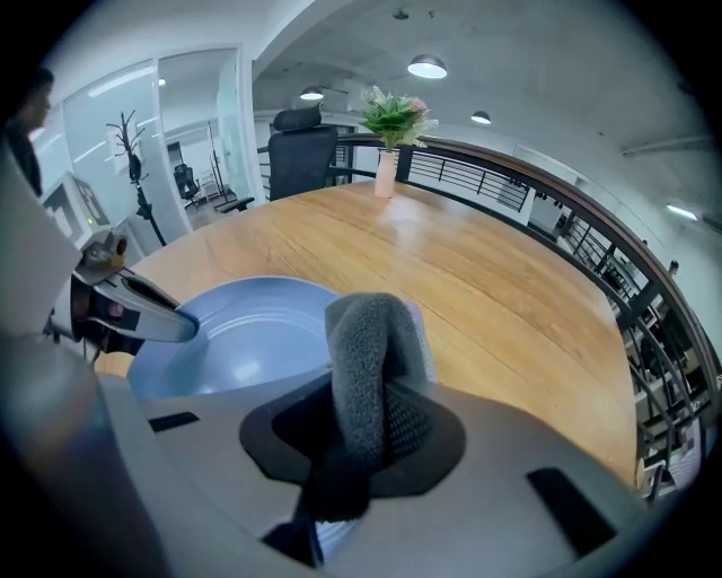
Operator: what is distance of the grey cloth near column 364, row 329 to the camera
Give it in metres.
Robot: 0.092
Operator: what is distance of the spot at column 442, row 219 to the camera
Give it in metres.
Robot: 0.392
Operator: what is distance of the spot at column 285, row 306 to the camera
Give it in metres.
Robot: 0.158
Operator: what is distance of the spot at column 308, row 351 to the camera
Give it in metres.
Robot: 0.138
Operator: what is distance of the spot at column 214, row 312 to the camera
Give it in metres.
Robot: 0.145
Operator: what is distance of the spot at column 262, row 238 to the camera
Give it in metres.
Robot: 0.281
